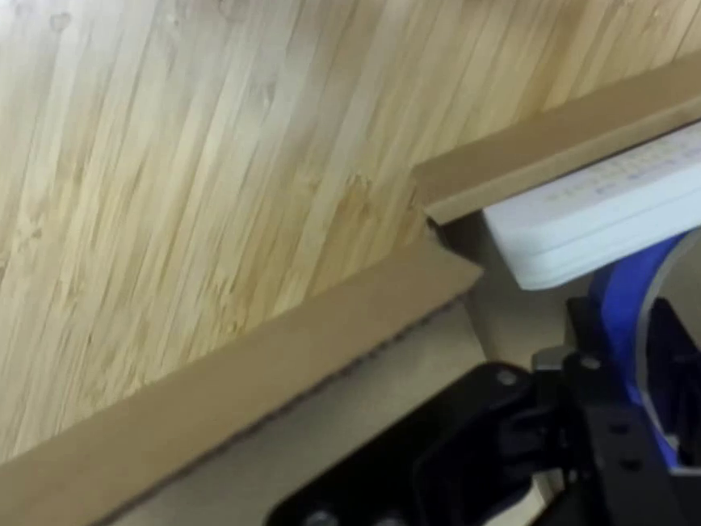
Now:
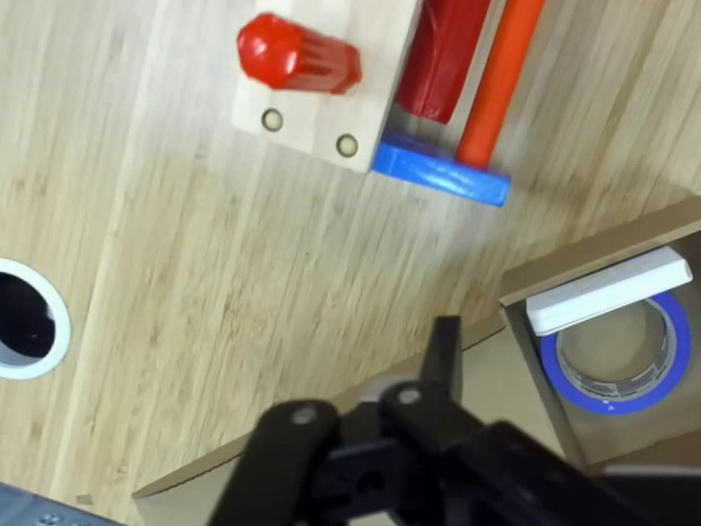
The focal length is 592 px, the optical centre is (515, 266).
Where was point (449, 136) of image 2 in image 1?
out of view
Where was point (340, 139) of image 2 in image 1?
out of view
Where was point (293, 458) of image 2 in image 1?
on the gripper
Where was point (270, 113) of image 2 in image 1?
out of view
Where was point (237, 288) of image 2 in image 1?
out of view
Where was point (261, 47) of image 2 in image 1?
out of view
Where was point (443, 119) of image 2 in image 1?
out of view
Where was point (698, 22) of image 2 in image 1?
out of view
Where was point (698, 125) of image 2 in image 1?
out of view
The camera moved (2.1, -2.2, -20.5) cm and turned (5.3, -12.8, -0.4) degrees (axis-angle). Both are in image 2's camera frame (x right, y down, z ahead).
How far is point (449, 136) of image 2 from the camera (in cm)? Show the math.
Match in image 1: out of view, so can't triangulate
Estimated depth: about 40.5 cm
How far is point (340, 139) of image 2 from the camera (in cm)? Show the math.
Match in image 1: out of view, so can't triangulate
Estimated depth: about 29.0 cm
